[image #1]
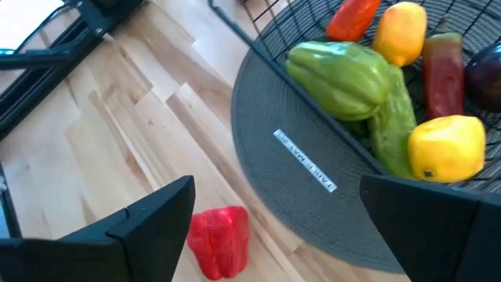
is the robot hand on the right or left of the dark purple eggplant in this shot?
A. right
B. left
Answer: B.
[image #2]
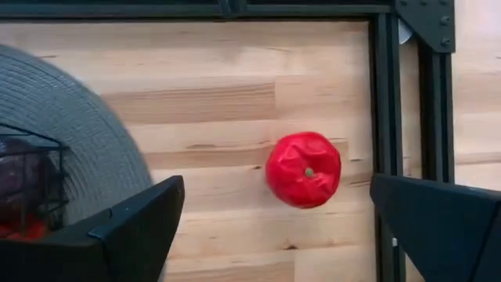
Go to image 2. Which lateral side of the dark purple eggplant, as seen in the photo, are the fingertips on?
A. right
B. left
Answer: A.
